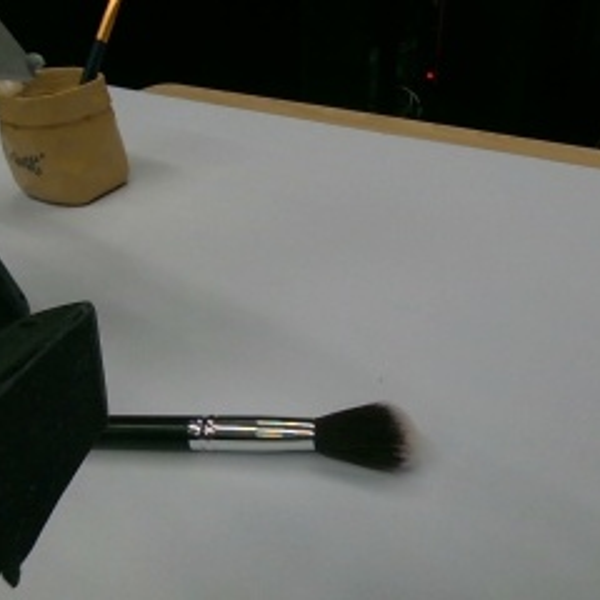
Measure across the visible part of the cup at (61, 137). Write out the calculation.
Real size ≈ 7.5 cm
Opposite edges: (6, 152), (115, 123)
Size in pixels = √((115 - 6)² + (152 - 123)²) = 113 px
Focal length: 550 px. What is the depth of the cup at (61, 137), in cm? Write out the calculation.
Distance from the camera = focal length · real size / size in pixels = 550 · 7.5 / 113 = 36.5 cm
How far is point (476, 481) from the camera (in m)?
0.182
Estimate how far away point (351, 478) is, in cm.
18.6
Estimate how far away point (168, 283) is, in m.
0.292
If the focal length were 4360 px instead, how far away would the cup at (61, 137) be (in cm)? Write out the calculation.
Distance from the camera = focal length · real size / size in pixels = 4360 · 7.5 / 113 = 289.4 cm
